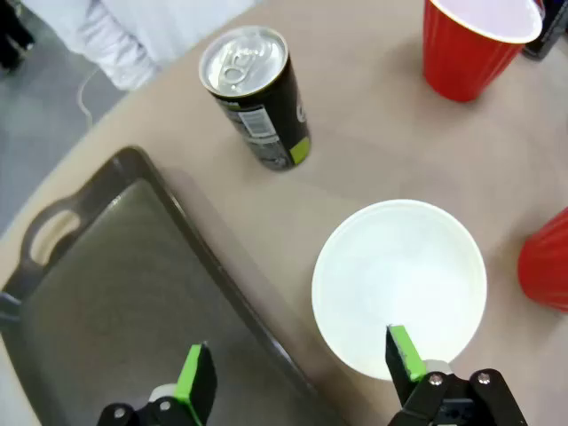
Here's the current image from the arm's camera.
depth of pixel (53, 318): 26.9 cm.
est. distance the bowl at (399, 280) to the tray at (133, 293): 22.4 cm.
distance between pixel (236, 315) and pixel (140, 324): 9.1 cm.
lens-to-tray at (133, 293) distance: 26.2 cm.
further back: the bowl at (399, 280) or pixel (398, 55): Pixel (398, 55).
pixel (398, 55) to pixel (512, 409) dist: 30.5 cm.
